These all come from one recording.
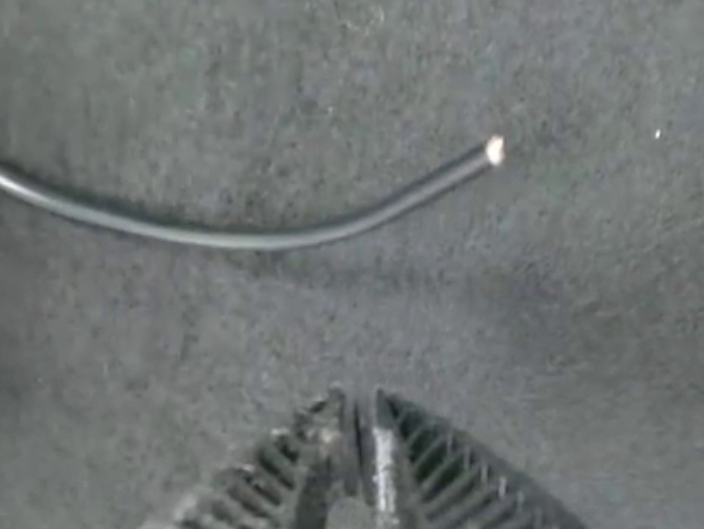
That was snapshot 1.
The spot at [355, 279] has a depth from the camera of 15.8 centimeters.
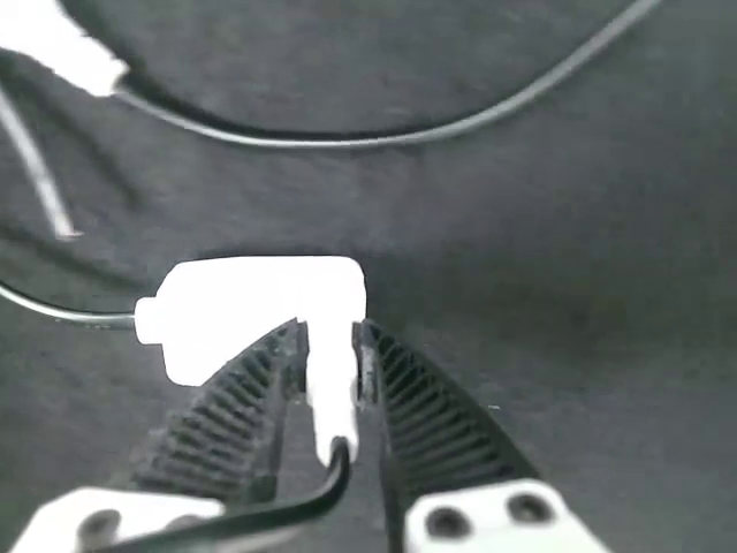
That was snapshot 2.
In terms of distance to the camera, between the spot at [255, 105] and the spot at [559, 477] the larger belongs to the spot at [559, 477].
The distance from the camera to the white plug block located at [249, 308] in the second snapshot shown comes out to 13.2 centimeters.
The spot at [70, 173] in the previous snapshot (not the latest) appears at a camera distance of 15.9 centimeters.
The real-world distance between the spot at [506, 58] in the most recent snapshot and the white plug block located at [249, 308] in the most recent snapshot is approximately 8.5 centimeters.
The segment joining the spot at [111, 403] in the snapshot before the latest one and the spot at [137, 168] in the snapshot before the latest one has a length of 4.9 centimeters.
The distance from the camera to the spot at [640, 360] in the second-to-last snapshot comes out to 15.6 centimeters.
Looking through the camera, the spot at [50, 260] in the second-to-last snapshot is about 16.2 centimeters away.
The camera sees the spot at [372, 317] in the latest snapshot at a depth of 14.3 centimeters.
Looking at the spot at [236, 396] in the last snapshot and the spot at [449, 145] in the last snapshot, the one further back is the spot at [449, 145] in the last snapshot.
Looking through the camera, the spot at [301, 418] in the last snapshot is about 15.5 centimeters away.
